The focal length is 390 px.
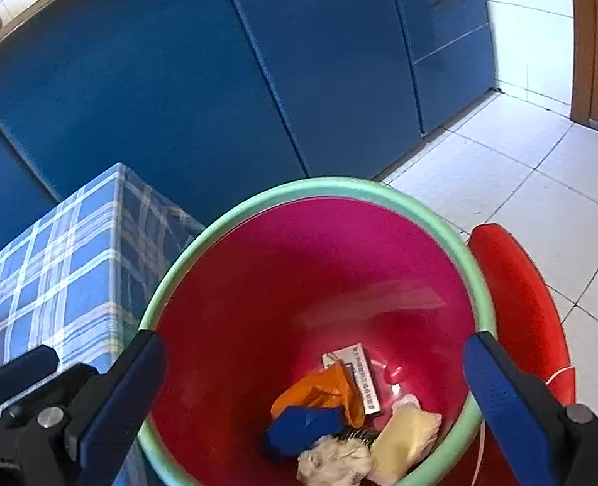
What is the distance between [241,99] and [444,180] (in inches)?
22.79

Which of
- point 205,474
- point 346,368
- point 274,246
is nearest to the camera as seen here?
point 205,474

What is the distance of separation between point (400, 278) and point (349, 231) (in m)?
0.061

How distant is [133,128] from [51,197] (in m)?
0.199

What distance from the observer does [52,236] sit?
0.398m

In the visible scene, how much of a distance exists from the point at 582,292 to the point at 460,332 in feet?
2.011

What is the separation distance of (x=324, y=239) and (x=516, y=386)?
25.5 centimetres

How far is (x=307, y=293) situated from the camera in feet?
1.258

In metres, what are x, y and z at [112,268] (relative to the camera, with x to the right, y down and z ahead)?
(-0.164, 0.023, 0.310)

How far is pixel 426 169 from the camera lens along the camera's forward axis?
1.025 metres

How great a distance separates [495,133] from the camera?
3.333 ft

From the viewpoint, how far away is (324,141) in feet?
2.855

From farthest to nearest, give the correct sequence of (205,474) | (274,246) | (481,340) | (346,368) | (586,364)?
(586,364) → (346,368) → (274,246) → (205,474) → (481,340)

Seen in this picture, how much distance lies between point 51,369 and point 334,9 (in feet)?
2.598

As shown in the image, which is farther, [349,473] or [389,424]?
[389,424]

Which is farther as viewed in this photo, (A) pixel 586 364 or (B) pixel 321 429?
(A) pixel 586 364

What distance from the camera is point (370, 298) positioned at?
0.380 meters

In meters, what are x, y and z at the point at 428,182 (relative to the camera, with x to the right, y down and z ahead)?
(0.348, -0.163, 0.991)

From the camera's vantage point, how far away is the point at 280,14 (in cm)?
64.9

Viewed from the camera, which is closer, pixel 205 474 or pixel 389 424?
pixel 205 474

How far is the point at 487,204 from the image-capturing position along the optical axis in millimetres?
877

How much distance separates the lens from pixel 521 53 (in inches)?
37.29

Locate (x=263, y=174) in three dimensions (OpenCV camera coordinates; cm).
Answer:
(-7.8, -14.8, 82.6)
